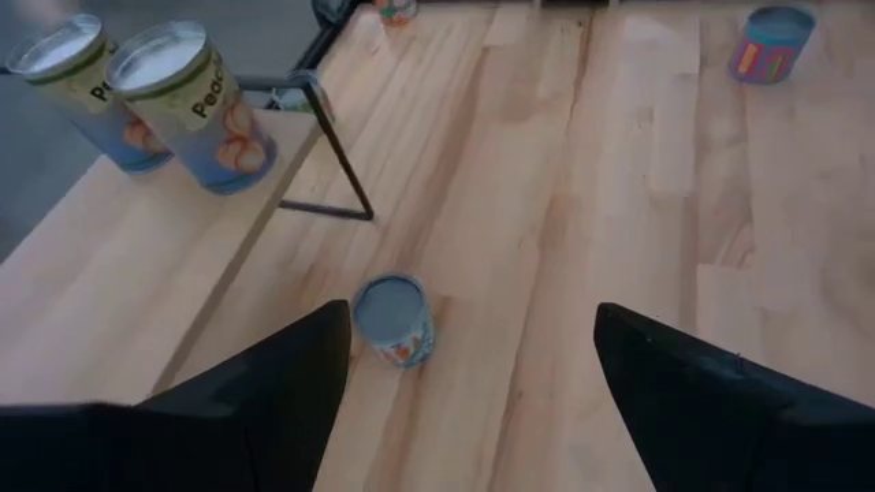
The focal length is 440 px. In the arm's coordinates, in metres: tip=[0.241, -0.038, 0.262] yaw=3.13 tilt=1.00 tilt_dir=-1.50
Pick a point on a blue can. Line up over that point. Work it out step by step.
Blue can: pixel (393, 320)
Where the gripper would land: below the image
Offset right in the image ≈ -0.078 m
Offset up in the image ≈ 0.120 m
Image right, in the arm's axes = (cos(yaw), sin(yaw)) = (cos(3.13), sin(3.13)) = (-1.000, 0.012)
Image up, in the arm's axes = (-sin(yaw), cos(yaw)) = (-0.012, -1.000)
Move = offset right × image right + offset up × image up = -0.078 × (-1.000, 0.012) + 0.120 × (-0.012, -1.000) = (0.077, -0.121) m
Target = tip + move = (0.241, -0.038) + (0.077, -0.121) = (0.318, -0.159) m
Length of the move = √(0.077² + (-0.121)²) = 0.143 m
Lined up already (within 0.02 m)? 0.143 ≥ 0.02, so no
